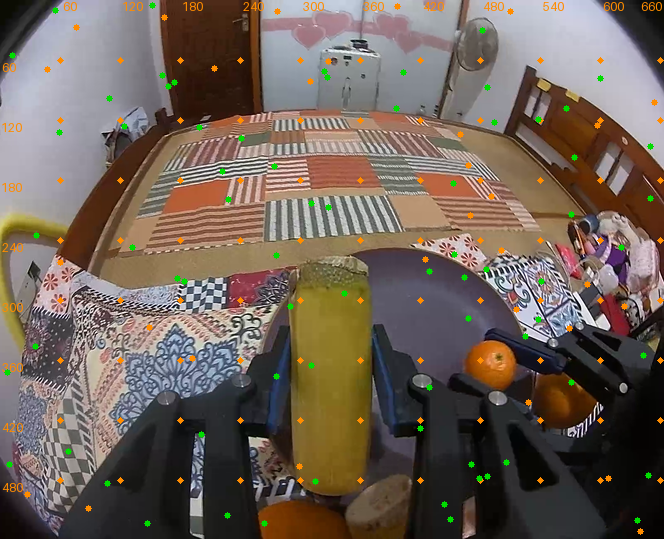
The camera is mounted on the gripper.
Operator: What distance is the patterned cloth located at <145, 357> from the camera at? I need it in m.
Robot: 0.158 m
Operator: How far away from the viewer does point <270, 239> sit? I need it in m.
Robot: 0.492 m
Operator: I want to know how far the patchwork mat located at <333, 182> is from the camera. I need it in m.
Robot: 0.618 m
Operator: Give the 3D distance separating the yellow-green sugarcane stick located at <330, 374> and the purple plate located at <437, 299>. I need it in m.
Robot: 0.129 m
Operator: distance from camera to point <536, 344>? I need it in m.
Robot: 0.114 m
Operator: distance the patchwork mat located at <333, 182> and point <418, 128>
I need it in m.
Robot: 0.624 m
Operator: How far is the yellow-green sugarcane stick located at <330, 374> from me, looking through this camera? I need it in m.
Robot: 0.092 m
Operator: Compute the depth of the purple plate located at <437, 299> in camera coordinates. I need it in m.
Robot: 0.190 m
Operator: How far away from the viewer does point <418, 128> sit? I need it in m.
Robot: 0.938 m
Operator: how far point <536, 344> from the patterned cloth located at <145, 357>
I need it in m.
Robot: 0.280 m
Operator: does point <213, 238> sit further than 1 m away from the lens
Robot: No
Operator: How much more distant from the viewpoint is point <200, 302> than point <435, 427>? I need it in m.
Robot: 0.342 m
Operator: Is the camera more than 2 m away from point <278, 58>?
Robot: No
